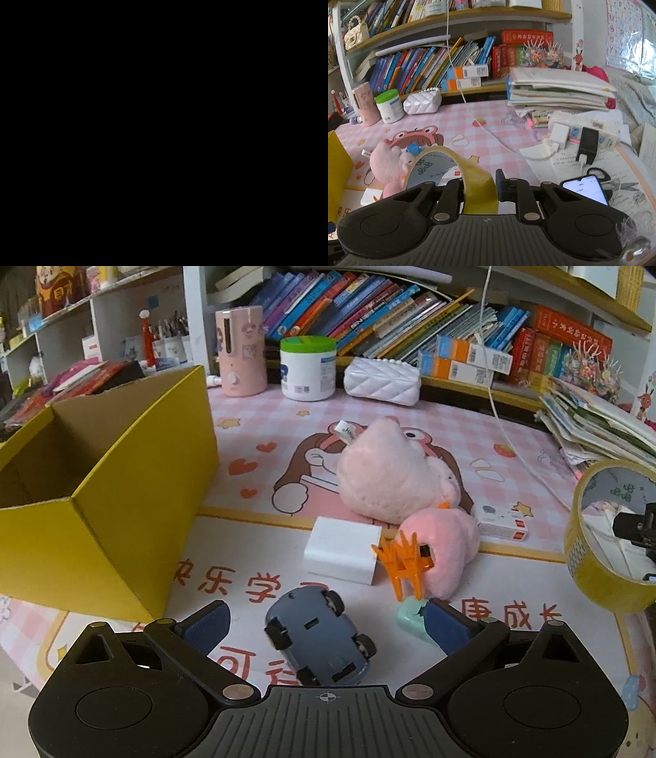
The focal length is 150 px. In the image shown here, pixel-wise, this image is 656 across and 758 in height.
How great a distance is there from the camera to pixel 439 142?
0.358 metres

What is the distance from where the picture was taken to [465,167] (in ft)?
0.325

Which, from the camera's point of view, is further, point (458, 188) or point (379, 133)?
point (379, 133)

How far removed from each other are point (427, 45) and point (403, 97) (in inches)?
9.08

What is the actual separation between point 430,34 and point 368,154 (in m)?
0.508

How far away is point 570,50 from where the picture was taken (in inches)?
17.45

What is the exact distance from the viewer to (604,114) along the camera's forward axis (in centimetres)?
29.2

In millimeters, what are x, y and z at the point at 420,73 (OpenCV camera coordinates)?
(-264, -251, 539)

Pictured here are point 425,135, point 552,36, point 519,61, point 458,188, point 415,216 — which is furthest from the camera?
point 519,61

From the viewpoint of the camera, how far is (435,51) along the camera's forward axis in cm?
49.9

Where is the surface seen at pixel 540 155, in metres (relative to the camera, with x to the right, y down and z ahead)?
(0.111, 0.040, 0.297)

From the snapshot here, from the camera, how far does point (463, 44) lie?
0.501 metres

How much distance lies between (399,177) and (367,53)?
65.6 centimetres

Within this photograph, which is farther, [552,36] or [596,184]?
[552,36]

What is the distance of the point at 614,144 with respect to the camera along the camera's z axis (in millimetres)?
245

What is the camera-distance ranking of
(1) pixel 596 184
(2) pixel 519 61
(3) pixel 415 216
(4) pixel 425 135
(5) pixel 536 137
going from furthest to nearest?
(2) pixel 519 61
(4) pixel 425 135
(5) pixel 536 137
(1) pixel 596 184
(3) pixel 415 216

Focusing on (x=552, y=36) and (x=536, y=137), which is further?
(x=552, y=36)

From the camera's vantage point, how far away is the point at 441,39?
1.510ft

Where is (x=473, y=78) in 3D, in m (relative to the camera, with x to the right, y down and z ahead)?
(-0.046, -0.203, 0.519)

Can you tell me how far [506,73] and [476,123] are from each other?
11.66 inches

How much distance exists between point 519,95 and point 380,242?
35.7cm

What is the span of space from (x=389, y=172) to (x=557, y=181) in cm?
29.8

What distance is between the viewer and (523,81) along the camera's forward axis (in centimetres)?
31.6
